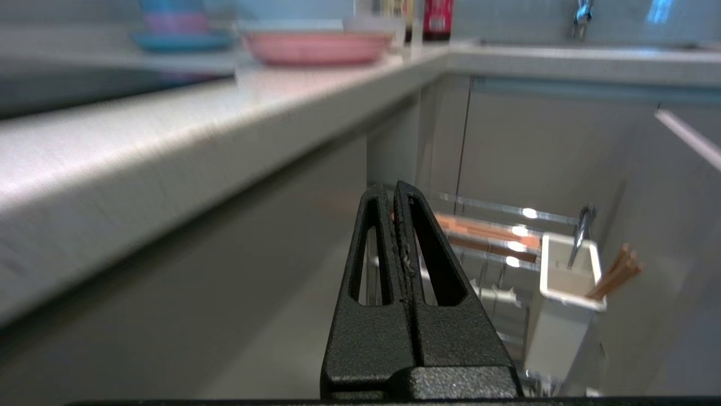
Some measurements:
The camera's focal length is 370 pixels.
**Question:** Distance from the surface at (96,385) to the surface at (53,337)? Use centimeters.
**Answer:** 4.0

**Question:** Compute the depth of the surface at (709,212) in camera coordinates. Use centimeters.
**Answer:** 35.5

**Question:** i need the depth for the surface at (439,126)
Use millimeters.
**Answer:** 780

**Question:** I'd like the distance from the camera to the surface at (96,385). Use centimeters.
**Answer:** 18.7

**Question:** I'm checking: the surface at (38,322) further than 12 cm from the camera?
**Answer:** Yes

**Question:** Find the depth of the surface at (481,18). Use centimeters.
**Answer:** 114.9

